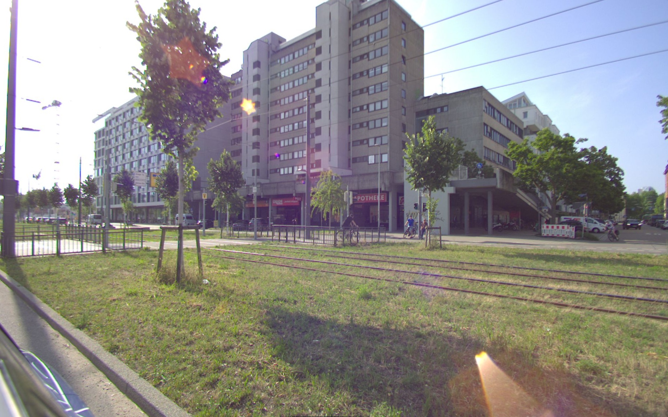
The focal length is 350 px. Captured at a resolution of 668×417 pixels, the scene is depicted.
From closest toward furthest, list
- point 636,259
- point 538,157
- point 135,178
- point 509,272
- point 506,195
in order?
point 509,272 → point 636,259 → point 538,157 → point 506,195 → point 135,178

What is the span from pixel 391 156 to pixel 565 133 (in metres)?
24.5

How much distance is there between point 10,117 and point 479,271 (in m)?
16.8

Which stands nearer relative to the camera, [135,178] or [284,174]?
[135,178]

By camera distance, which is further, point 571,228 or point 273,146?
point 273,146

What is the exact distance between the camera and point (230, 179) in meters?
27.2

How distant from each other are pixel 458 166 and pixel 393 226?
24.5 metres

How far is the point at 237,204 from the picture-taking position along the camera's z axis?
4991cm

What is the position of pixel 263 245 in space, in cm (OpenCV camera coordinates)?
(-345, 194, 1830)

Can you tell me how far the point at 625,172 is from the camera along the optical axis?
2265 inches

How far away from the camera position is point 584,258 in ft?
40.3

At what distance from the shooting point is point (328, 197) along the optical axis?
37.0 meters

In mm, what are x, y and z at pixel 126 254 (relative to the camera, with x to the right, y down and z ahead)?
(-8093, 1830, 13869)

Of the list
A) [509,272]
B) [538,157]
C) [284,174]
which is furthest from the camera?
[284,174]

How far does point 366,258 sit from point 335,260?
130 centimetres

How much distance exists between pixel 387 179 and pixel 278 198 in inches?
878

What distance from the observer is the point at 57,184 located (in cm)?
5957

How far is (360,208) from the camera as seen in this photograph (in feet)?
161

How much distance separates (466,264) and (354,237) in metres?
7.84

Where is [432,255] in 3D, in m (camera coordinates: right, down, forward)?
(4.13, 1.86, 13.87)

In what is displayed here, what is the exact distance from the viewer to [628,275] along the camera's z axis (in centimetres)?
904

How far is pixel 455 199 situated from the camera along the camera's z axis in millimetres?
49992

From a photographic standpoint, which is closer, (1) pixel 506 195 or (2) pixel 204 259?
(2) pixel 204 259
